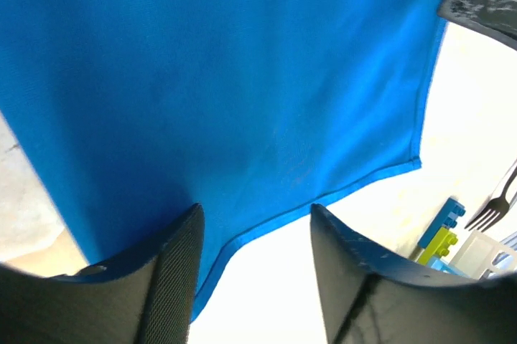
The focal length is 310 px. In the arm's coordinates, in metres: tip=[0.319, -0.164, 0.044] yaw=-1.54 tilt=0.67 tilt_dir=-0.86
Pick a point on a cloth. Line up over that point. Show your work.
Cloth: pixel (235, 105)
Spot straight below the gripper: (233, 190)
Error right in the image ~ 0.002 m
Error up in the image ~ 0.047 m
Image right, in the arm's axes = (cos(yaw), sin(yaw)) = (cos(-1.54), sin(-1.54)) = (0.031, -1.000)
Image up, in the arm's axes = (-sin(yaw), cos(yaw)) = (1.000, 0.031)
Move = error right * image right + error up * image up = 0.002 * (0.031, -1.000) + 0.047 * (1.000, 0.031) = (0.047, -0.001) m
New position = tip + move = (0.319, -0.164) + (0.047, -0.001) = (0.366, -0.165) m
Length of the move = sqrt(0.047**2 + (-0.001)**2) = 0.047 m
Already lined up (within 0.02 m)? 0.047 >= 0.02, so no
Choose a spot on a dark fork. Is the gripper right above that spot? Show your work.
Dark fork: pixel (492, 214)
Spot straight below the gripper: (233, 190)
Error right in the image ~ 0.384 m
Error up in the image ~ -0.152 m
Image right, in the arm's axes = (cos(yaw), sin(yaw)) = (cos(-1.54), sin(-1.54)) = (0.031, -1.000)
Image up, in the arm's axes = (-sin(yaw), cos(yaw)) = (1.000, 0.031)
Move = error right * image right + error up * image up = 0.384 * (0.031, -1.000) + (-0.152) * (1.000, 0.031) = (-0.140, -0.389) m
New position = tip + move = (0.319, -0.164) + (-0.140, -0.389) = (0.179, -0.553) m
Length of the move = sqrt((-0.140)**2 + (-0.389)**2) = 0.413 m
Lined up (within 0.02 m)? 0.413 >= 0.02, so no
